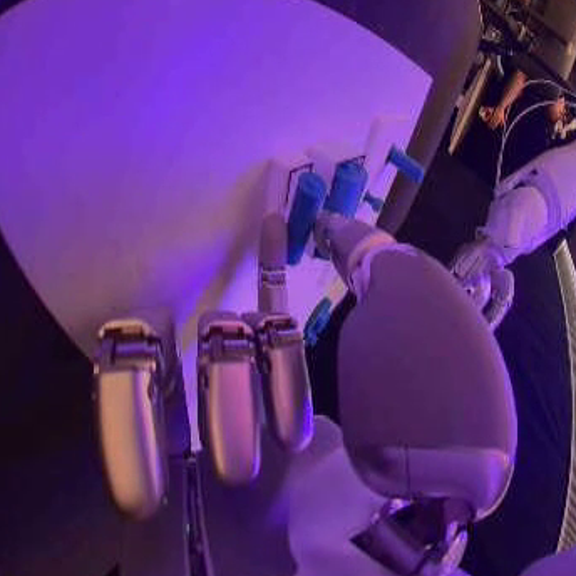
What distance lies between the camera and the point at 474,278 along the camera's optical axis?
286 mm

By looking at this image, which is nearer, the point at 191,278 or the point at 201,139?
the point at 201,139

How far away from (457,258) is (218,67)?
1.350 ft

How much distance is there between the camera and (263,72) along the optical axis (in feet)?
0.257

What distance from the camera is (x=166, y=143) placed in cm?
6.8

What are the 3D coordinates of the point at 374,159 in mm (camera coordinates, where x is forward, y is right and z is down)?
(198, 84, -102)

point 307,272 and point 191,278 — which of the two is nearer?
point 191,278

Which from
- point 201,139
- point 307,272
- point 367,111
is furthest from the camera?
point 307,272

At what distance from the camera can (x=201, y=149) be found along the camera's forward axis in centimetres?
8.0

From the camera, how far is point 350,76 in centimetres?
11.4

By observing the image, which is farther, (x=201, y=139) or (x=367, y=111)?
(x=367, y=111)

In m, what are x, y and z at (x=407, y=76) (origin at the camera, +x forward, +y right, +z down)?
(0.161, 0.112, -0.167)

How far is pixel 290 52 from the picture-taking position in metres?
0.080

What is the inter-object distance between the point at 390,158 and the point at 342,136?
10.2 centimetres

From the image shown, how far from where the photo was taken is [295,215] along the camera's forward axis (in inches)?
4.48

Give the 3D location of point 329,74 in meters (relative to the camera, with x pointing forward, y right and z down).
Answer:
(0.102, 0.021, -0.095)

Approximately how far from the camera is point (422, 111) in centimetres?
25.3

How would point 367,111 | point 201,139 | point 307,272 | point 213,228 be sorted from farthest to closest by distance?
point 307,272
point 367,111
point 213,228
point 201,139

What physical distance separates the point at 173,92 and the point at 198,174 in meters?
0.029

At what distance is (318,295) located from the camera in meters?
0.318

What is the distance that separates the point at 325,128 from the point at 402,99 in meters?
0.132

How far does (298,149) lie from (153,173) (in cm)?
8.1

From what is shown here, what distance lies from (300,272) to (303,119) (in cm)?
12.5
